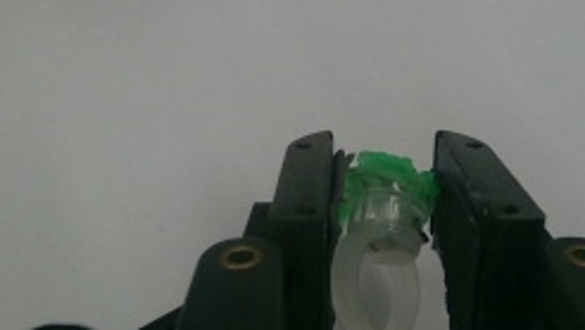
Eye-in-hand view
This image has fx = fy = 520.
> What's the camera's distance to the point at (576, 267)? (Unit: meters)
0.061 m
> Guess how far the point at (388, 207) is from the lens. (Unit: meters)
0.078 m
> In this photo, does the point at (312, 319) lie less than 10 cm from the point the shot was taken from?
yes
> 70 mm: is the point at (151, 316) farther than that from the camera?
yes
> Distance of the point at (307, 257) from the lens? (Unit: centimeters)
7.2 cm
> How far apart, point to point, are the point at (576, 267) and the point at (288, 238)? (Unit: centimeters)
3.7 cm
